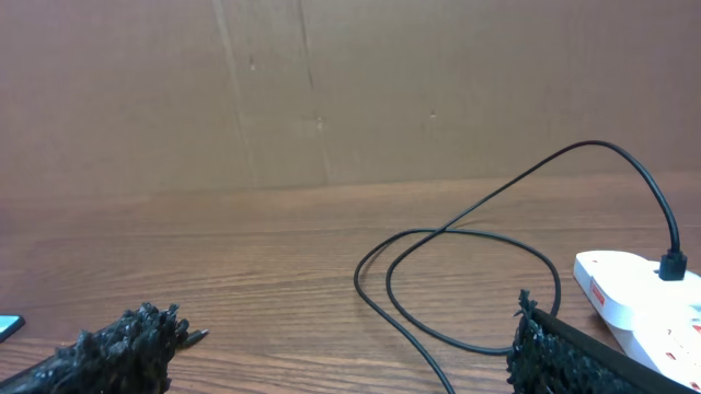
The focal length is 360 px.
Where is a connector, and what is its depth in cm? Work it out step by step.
Position in the image: (673, 264)
Endpoints: (670, 280), (675, 251)
Size in the image = √((675 - 670)² + (280 - 251)²) = 29 px
Physical size ≈ 2.2 cm
Distance = focal length × physical size / size in the image = 360 × 2.2 / 29 = 27.3 cm
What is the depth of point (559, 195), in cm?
51.8
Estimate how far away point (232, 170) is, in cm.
68.7
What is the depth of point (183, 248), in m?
0.518
